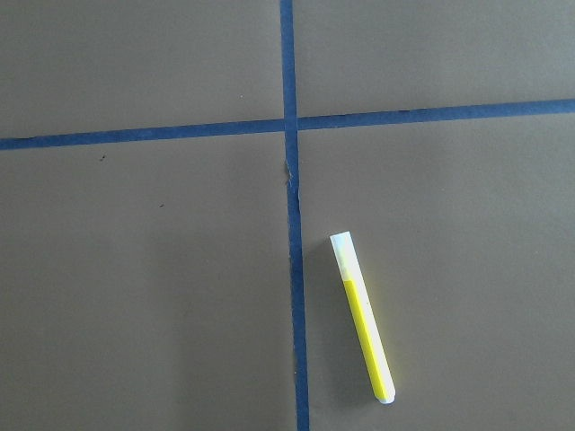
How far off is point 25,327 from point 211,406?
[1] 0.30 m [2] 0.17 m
[2] 0.17 m

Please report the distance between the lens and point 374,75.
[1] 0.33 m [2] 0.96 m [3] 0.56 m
[1] 0.33 m

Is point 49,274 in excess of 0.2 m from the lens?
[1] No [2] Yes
[2] Yes

